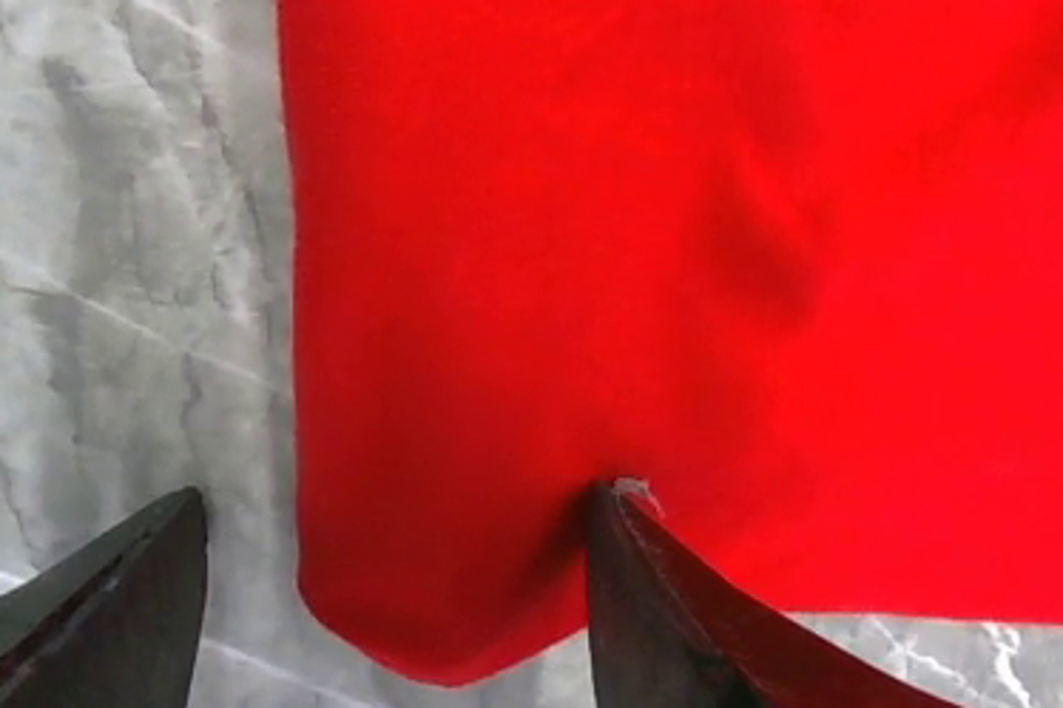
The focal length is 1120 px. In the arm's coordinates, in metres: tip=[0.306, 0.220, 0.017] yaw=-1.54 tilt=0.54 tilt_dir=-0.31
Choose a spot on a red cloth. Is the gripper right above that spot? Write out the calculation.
Red cloth: pixel (800, 92)
Spot straight below the gripper: (384, 504)
Gap right in the picture ≈ 0.054 m
Gap up in the picture ≈ 0.053 m
Picture right, in the arm's axes = (cos(yaw), sin(yaw)) = (cos(-1.54), sin(-1.54)) = (0.031, -1.000)
Picture up, in the arm's axes = (-sin(yaw), cos(yaw)) = (1.000, 0.031)
Move = gap right * picture right + gap up * picture up = 0.054 * (0.031, -1.000) + 0.053 * (1.000, 0.031) = (0.055, -0.052) m
Target = tip + move = (0.306, 0.220) + (0.055, -0.052) = (0.361, 0.168) m
Distance to move = sqrt(0.055^2 + (-0.052)^2) = 0.076 m
Lined up (within 0.02 m)? 0.076 >= 0.02, so no
